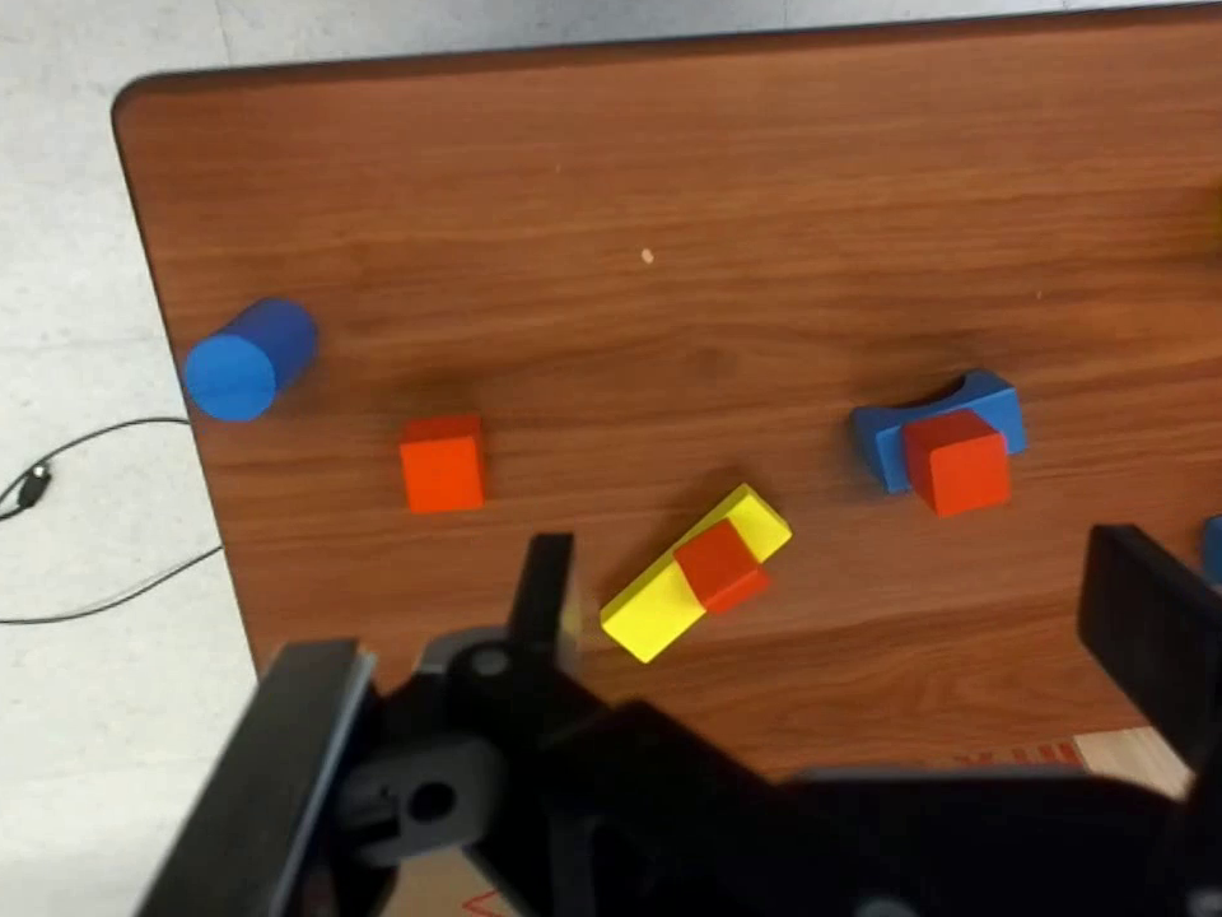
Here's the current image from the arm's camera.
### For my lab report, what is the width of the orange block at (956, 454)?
1.5 in

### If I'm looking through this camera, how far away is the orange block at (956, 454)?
14.1 in

